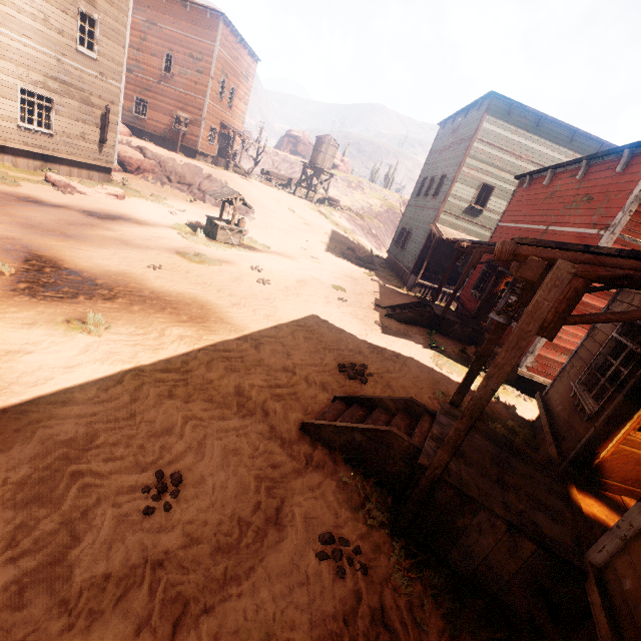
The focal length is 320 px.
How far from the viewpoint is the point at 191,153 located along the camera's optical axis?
29.5 m

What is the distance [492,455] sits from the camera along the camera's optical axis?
4.59m

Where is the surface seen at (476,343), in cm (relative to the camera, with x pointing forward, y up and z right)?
(1213, -85, 590)

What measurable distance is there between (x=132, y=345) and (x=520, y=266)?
6.06m

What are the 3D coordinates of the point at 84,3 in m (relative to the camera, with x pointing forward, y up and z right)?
(14.18, 14.02, -10.44)

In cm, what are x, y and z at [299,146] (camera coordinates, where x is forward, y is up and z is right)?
(6138, 3328, -393)

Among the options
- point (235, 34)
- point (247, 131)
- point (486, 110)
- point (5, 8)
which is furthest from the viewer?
point (247, 131)

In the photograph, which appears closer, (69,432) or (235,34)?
(69,432)

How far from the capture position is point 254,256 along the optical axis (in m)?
14.3

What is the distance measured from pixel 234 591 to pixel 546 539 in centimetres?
330

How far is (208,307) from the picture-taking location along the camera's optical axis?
815cm

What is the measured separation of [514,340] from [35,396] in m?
5.66

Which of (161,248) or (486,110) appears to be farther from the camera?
(486,110)

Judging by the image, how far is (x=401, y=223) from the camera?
26469 mm

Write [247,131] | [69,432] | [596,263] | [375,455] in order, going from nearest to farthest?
[596,263] < [69,432] < [375,455] < [247,131]

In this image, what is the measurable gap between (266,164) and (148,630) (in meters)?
56.8

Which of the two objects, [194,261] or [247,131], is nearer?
[194,261]

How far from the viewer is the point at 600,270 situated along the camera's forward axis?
2676 mm

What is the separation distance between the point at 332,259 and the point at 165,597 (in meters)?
19.4

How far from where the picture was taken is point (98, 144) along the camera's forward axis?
1716cm

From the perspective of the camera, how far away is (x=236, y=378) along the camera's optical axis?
590 centimetres

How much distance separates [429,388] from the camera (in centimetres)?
763

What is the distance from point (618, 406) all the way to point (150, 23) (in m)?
38.7
